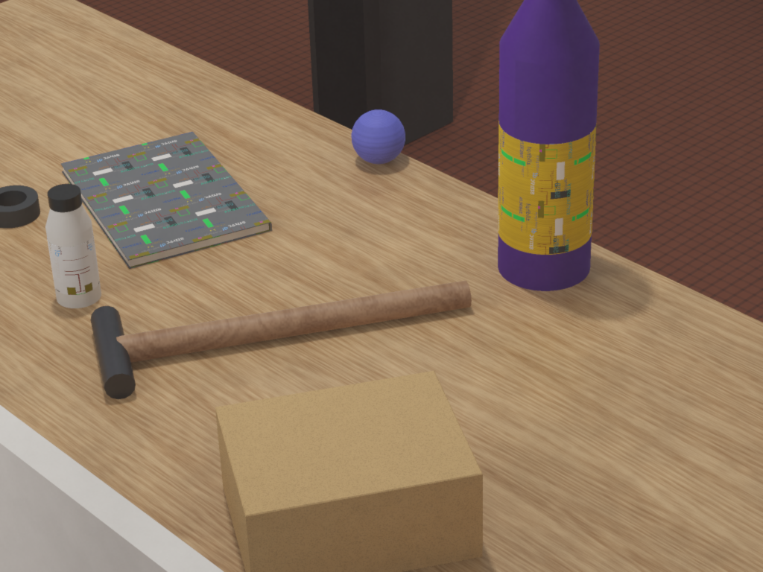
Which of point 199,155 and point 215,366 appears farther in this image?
point 199,155

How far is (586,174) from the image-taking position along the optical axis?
1.600 m

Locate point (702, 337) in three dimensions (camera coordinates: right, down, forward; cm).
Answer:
(28.6, 4.6, 157.7)

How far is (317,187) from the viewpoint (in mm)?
1826

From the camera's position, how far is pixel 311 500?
4.187 feet

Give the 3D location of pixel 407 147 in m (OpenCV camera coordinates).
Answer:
(0.053, -0.277, 3.520)

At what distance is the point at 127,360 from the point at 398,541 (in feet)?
1.138

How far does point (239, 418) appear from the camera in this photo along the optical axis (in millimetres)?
1361

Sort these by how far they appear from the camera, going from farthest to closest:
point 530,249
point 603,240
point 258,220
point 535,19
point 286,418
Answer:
point 603,240 > point 258,220 > point 530,249 > point 535,19 > point 286,418

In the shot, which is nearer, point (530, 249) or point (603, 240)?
point (530, 249)

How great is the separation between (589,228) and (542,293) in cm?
7.5

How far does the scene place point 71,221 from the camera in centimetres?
160.2

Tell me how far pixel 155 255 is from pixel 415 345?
0.293 meters

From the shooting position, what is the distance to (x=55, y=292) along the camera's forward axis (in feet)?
5.432

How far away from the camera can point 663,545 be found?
134.6 cm

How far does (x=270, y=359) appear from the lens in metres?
1.568

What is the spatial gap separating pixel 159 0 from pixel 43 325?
2.650m

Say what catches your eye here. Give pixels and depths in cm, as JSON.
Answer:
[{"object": "hammer", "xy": [256, 328], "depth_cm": 157.5}]
